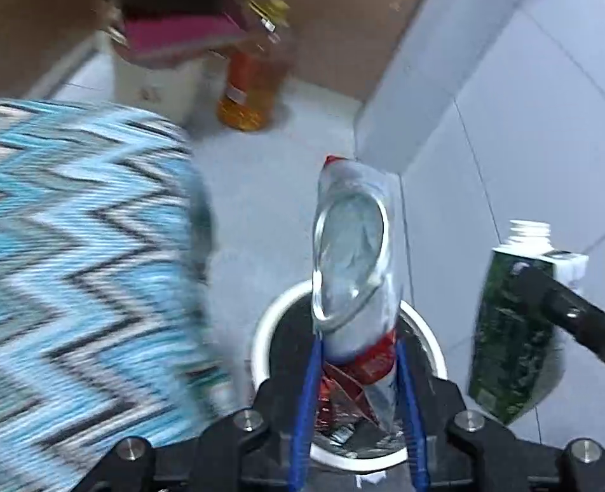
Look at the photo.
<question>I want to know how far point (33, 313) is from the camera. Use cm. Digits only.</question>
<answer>17.7</answer>
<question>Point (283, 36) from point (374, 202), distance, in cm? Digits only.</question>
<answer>88.7</answer>
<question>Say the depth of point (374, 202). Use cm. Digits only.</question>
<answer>11.3</answer>
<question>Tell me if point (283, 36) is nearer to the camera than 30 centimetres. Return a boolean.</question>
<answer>false</answer>
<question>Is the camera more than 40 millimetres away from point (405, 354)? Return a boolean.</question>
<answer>true</answer>
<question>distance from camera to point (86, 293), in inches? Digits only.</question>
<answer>7.6</answer>
